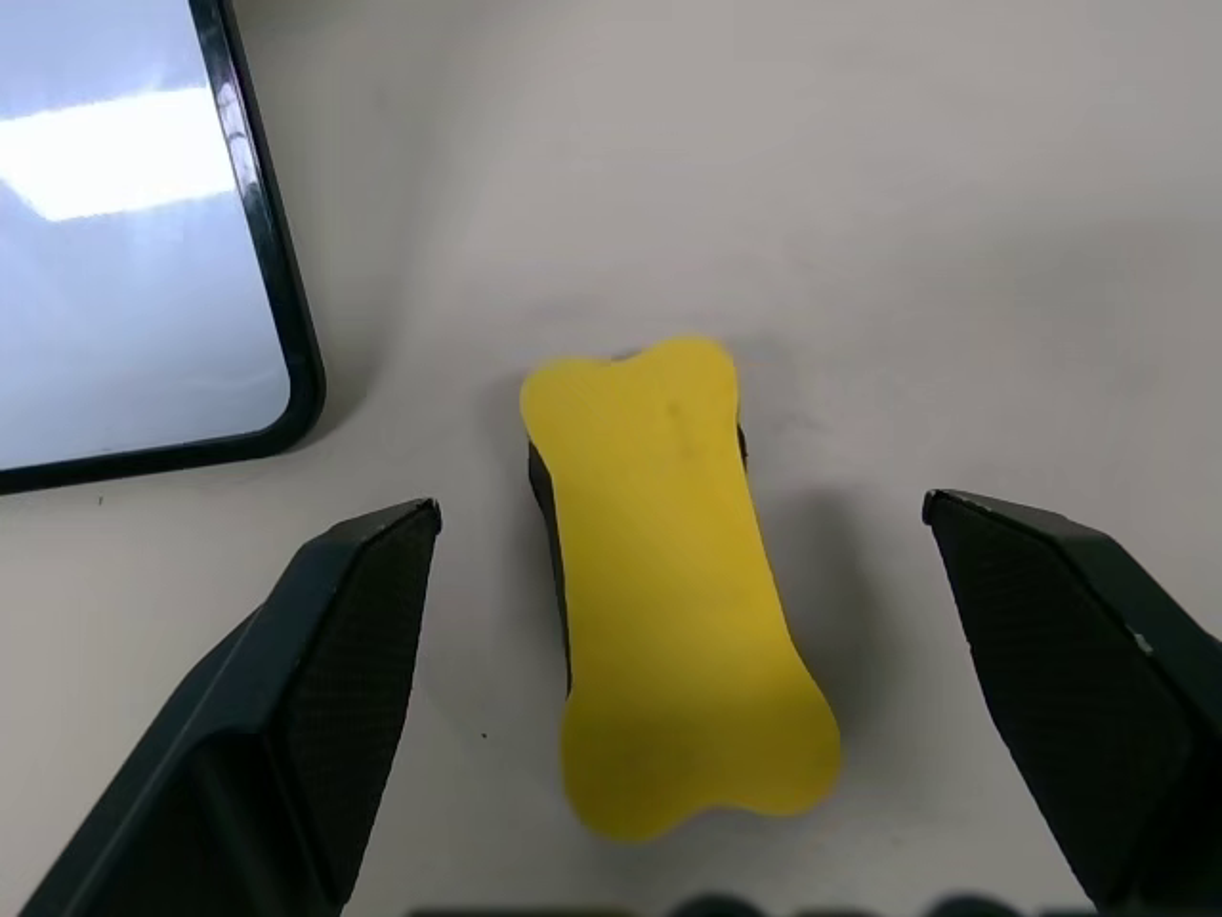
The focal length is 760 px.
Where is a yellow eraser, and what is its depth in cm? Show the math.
Pixel: (697, 711)
Opposite edges: (631, 358), (709, 806)
Apparent size = √((709 − 631)² + (806 − 358)²) = 455 px
Actual size ≈ 6.5 cm
Depth = focal length × actual size / apparent size = 760 × 6.5 / 455 = 10.9 cm
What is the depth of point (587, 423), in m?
0.12
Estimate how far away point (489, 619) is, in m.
0.12
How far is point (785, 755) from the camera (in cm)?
9.7
